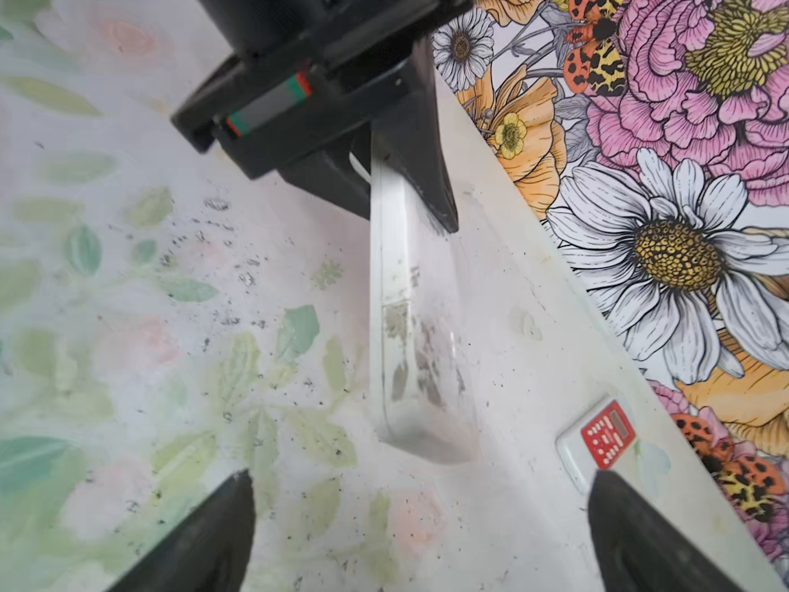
What is the remote control at (x=406, y=328)'s position relative to the fingertips, in the tool frame? I need it in centimeters. Roughly is fine. Count right and up and forward as positive.
Answer:
[0, 2, 3]
